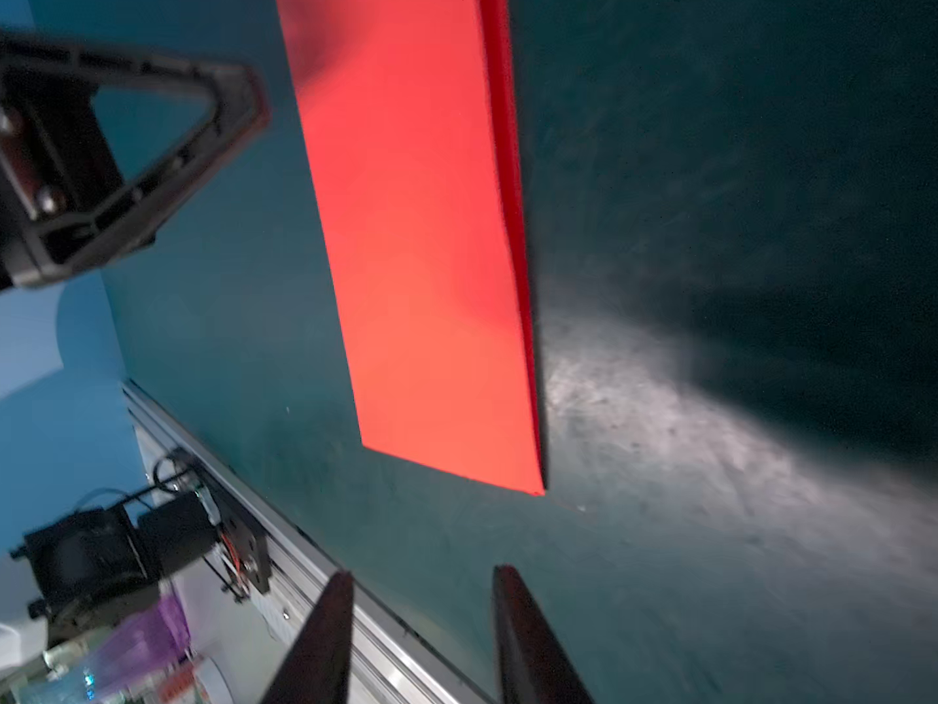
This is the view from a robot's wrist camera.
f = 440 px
the red sheet at (398, 50) along-axis offset from the fingertips = 4.7 inches
Image vertical correction to aim the gripper at the red sheet at (398, 50) = up
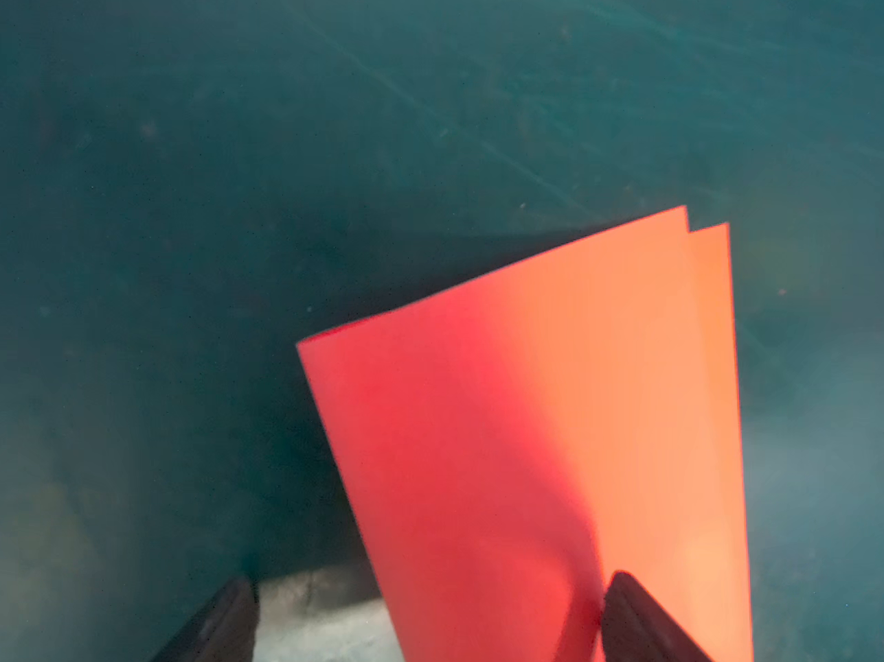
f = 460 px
the red paper at (529, 408) along-axis offset from the fingertips = 0.5 inches
Image vertical correction to aim the gripper at the red paper at (529, 408) = up
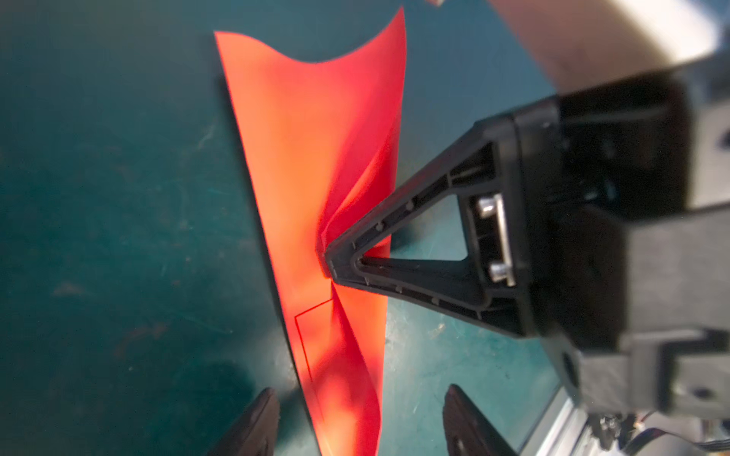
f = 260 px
the red paper at (318, 114) along-axis offset from the fingertips = 2.8 inches
Image vertical correction to aim the gripper at the red paper at (318, 114) = up
